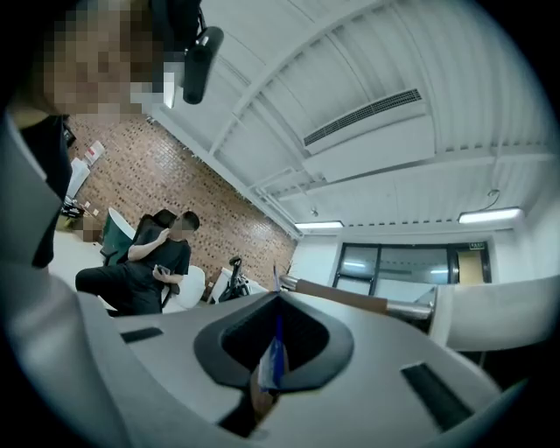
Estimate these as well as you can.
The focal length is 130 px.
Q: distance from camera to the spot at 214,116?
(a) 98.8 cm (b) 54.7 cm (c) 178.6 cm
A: c
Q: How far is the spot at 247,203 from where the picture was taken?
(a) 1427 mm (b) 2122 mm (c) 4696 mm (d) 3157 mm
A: d
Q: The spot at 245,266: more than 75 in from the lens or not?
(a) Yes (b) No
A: a
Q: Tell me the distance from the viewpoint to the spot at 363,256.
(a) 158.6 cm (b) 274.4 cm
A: b
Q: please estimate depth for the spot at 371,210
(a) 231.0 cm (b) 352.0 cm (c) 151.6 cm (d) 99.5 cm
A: a
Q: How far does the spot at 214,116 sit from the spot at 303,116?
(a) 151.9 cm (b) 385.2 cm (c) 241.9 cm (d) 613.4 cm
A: a
